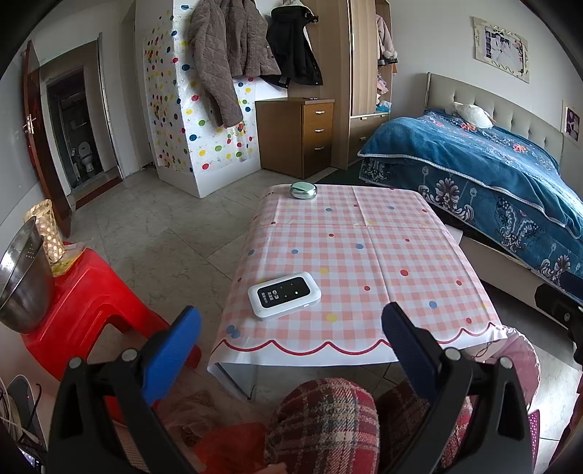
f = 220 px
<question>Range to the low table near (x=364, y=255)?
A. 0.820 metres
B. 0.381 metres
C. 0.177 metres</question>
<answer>B</answer>
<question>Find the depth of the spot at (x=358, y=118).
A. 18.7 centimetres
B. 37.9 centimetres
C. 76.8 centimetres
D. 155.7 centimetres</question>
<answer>D</answer>
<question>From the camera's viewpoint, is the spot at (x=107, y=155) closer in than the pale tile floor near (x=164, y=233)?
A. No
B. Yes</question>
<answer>A</answer>
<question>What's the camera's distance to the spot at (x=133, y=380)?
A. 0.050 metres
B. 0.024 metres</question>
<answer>A</answer>
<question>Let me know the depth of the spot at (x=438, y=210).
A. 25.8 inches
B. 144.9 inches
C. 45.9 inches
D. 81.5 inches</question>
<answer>A</answer>
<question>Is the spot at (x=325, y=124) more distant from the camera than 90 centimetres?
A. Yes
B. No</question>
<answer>A</answer>
